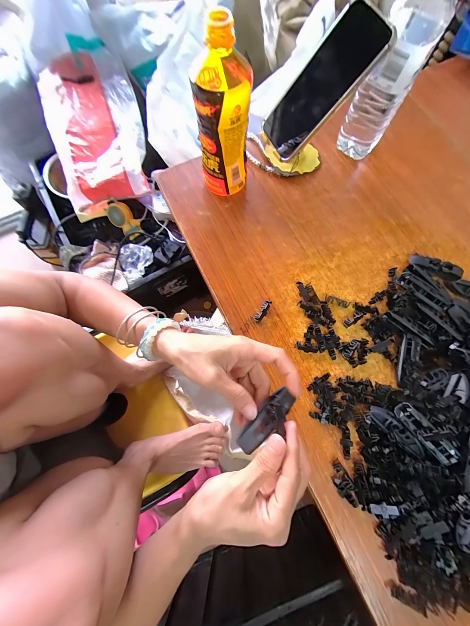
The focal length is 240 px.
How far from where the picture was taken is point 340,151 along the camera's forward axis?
0.432 m

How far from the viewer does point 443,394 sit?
29.0 centimetres

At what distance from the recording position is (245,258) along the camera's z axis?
1.217 ft

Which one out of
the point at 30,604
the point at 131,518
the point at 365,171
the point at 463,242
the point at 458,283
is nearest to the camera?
the point at 30,604

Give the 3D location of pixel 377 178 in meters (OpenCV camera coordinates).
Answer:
(0.244, -0.232, 0.417)

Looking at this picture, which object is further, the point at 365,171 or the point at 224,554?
the point at 224,554

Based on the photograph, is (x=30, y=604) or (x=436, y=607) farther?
(x=436, y=607)

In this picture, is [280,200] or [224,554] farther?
[224,554]

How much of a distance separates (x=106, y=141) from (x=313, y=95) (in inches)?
24.23

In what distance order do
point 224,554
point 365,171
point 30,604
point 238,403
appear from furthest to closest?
point 224,554
point 365,171
point 238,403
point 30,604

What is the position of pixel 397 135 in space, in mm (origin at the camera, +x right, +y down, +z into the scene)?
(293, -319, 437)

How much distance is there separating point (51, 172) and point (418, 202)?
981 mm

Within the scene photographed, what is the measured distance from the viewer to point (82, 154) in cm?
66.5

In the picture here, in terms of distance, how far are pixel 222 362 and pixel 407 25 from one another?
48.5 centimetres

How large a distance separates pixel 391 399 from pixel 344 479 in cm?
11.1

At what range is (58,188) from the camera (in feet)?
2.519

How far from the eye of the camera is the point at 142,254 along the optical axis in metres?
0.688

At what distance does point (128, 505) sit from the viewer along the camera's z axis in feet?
0.883

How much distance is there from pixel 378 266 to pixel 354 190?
146mm

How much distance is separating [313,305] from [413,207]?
25.2 centimetres

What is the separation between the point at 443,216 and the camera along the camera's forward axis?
392 millimetres

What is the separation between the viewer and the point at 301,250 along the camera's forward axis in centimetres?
37.6

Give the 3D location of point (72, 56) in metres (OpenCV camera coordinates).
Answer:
(-0.484, -0.765, 0.724)
